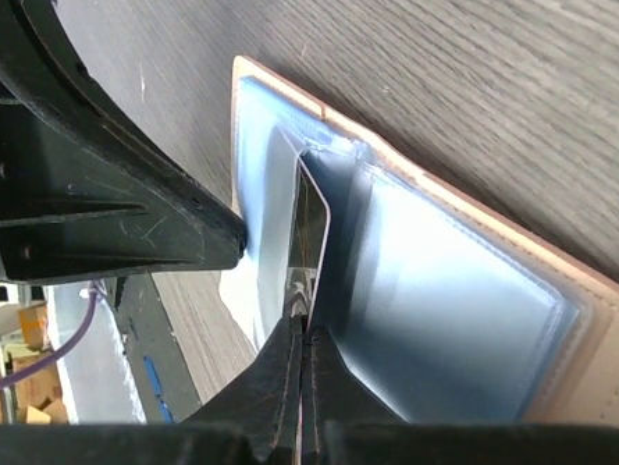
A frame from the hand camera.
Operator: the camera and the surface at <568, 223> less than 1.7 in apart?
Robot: no
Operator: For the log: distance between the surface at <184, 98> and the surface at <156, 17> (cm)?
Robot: They're about 5.9 cm apart.
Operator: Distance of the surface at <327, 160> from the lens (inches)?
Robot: 5.8 in from the camera.
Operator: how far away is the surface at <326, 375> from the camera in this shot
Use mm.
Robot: It's roughly 99 mm from the lens.
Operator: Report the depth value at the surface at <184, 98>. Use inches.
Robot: Approximately 10.5 in.
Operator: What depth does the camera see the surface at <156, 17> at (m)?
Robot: Roughly 0.294 m from the viewpoint.
